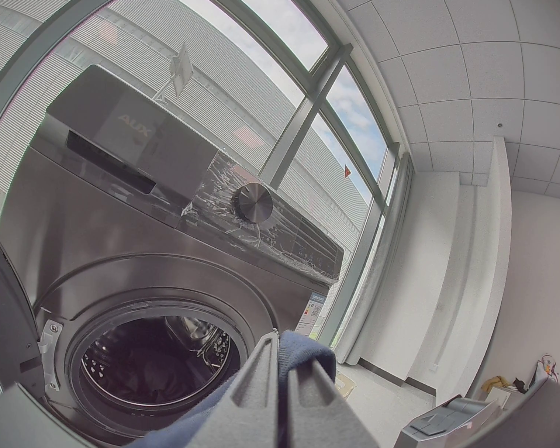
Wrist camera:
Can you see whether the knob @ column 254, row 203 or the point at column 406, row 379 is farther from the camera?
The point at column 406, row 379.
Depth of the point at column 276, row 72 from the viewer?
1.15m.
From the camera, how far is the point at column 349, row 248?
2.02m.
Of the point at column 259, row 310 and the point at column 445, row 304, is the latter farther from the camera?
Yes.
When you look at this picture and think about how far things are from the camera, which would you say is nearer, the point at column 138, row 382 or the point at column 348, row 341?
The point at column 138, row 382.
